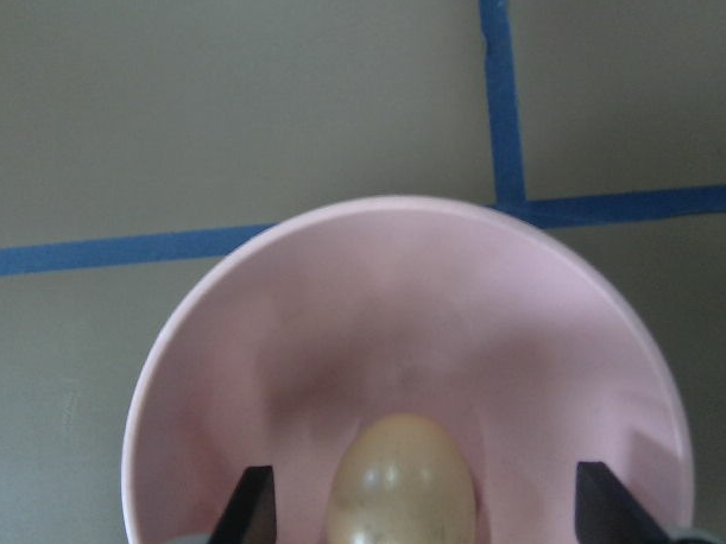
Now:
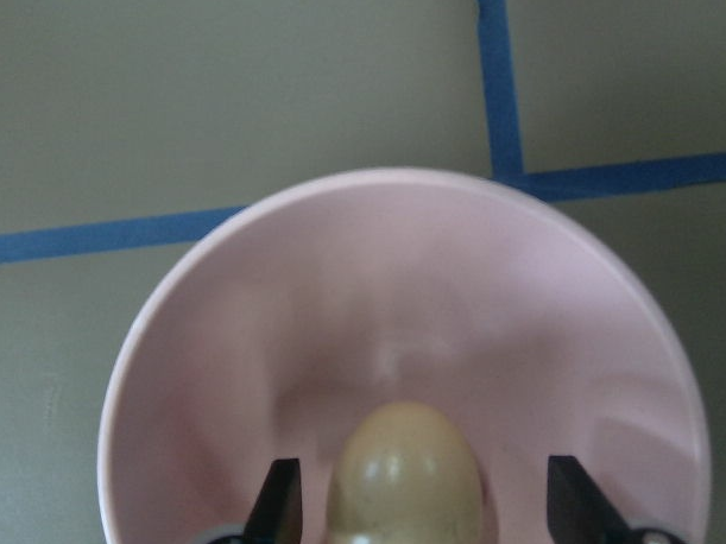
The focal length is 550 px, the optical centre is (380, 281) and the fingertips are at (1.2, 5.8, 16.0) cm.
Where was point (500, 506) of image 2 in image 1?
[493, 515]
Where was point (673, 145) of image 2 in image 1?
[666, 178]
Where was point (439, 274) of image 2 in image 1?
[444, 295]
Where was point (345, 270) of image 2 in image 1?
[355, 288]
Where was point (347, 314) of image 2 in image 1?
[353, 330]
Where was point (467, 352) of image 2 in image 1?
[469, 368]
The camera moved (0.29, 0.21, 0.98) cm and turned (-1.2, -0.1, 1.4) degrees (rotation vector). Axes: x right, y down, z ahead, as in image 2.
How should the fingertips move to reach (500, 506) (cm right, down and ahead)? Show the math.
Match in image 1: (493, 515)
Lens distortion: small
With the camera's turn undone = (493, 515) rotated by (1.2, 0.1, -1.4) degrees = (499, 499)
Disparity in y = 499 - 506 = -7 px, too small to triangulate
Estimated depth ≈ 16.5 cm
Right of the camera = (x - centre x) × depth / focal length = (500 - 380) × 16.5 / 550 = 3.6 cm
Down from the camera = (y - centre y) × depth / focal length = (506 - 281) × 16.5 / 550 = 6.8 cm
Offset = (right, down, depth) - fingertips = (3.6, 6.8, 16.5) - (1.2, 5.8, 16.0) = (2.4, 1.0, 0.5) cm
Between the fingers? maybe
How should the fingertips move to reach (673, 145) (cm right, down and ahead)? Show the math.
Match in image 1: (666, 178)
Lens distortion: small
With the camera's turn undone = (666, 178) rotated by (1.2, 0.1, -1.4) degrees = (666, 159)
Disparity in y = 159 - 145 = 14 px
Pixels from centre = 159 - 281 = -122 px
Depth = (focal length × move down - pixels from centre × move ahead) / disparity = (550 × 0.21 - (-122) × 0.98) / 14 = (115.5 - (-119.56)) / 14 = 235.06 / 14 = 16.8 cm
Right of the camera = (x - centre x) × depth / focal length = (673 - 380) × 16.8 / 550 = 8.9 cm
Down from the camera = (y - centre y) × depth / focal length = (145 - 281) × 16.8 / 550 = -4.2 cm
Offset = (right, down, depth) - fingertips = (8.9, -4.2, 16.8) - (1.2, 5.8, 16.0) = (7.7, -10.0, 0.8) cm
Between the fingers? no
